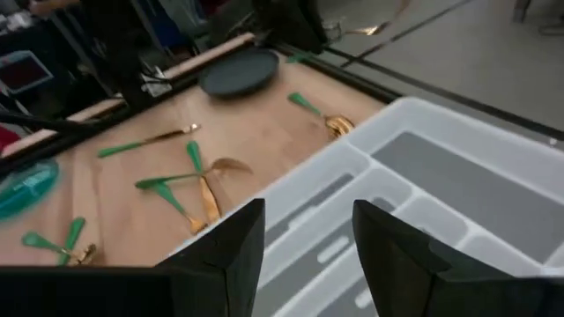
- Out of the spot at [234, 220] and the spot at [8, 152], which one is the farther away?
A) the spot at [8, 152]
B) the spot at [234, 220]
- A
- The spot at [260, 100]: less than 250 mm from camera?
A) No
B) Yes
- A
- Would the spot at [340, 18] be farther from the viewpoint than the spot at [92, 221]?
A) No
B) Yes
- B
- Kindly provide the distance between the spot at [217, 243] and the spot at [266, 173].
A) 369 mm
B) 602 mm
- A
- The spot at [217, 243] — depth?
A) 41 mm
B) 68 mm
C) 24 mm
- B
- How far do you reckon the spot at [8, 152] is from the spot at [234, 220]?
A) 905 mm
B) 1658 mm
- A
